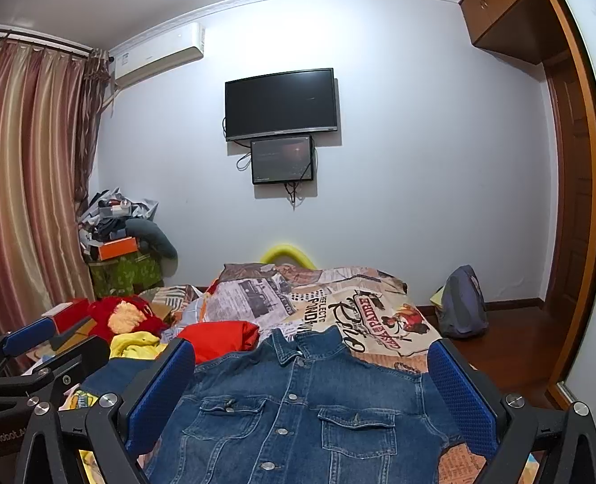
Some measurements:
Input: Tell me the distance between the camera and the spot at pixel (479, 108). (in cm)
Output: 144 centimeters
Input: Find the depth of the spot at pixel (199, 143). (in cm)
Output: 179 centimeters
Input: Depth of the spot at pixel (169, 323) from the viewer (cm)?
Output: 110 centimeters
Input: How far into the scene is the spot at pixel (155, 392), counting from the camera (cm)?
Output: 7 centimeters
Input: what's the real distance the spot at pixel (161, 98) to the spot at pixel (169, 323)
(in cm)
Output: 169 centimeters
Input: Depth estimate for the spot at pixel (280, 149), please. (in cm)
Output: 165 centimeters
